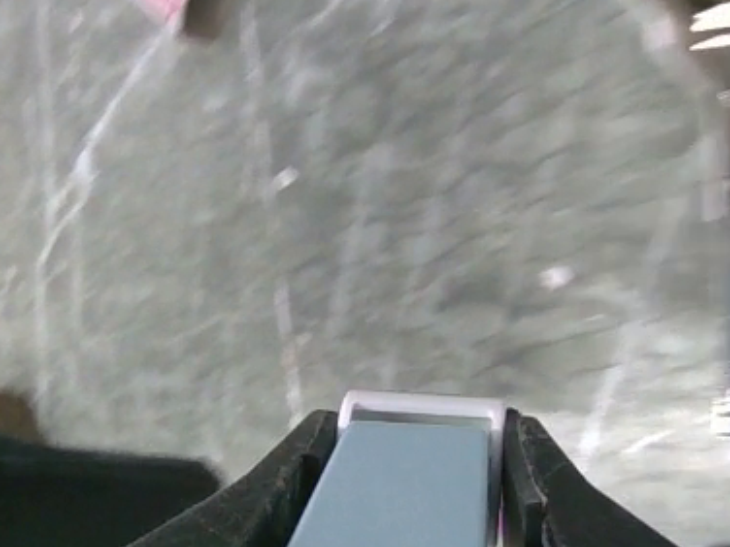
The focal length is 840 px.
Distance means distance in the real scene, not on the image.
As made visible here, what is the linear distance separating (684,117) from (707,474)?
10.2 cm

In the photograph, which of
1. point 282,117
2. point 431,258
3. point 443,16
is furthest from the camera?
point 282,117

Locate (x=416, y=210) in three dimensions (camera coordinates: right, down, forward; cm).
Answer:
(1.8, -2.1, 28.1)

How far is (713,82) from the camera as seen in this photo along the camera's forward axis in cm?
18.3

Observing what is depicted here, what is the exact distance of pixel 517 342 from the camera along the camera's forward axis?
0.266 meters

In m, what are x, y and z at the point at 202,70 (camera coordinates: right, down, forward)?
(-0.060, -0.076, 0.332)

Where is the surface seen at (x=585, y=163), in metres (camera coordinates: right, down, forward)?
(0.064, -0.032, 0.240)

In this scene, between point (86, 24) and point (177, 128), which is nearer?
point (177, 128)

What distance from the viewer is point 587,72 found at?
0.234 m

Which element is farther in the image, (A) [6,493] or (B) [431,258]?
(B) [431,258]

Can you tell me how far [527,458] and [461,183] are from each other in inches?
6.39

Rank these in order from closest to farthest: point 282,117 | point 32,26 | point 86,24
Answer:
point 282,117, point 86,24, point 32,26

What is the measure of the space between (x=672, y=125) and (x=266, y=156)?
0.503 feet

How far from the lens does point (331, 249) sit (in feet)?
1.013

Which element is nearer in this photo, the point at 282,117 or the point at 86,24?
the point at 282,117

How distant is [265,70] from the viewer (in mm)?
312

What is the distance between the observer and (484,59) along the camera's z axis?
0.254 m

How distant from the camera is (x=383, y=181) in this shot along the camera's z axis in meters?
0.288

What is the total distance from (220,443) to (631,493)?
0.190 metres

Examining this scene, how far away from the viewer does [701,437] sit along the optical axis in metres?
0.232

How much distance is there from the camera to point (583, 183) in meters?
0.241

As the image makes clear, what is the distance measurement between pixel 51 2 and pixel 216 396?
18.2 centimetres
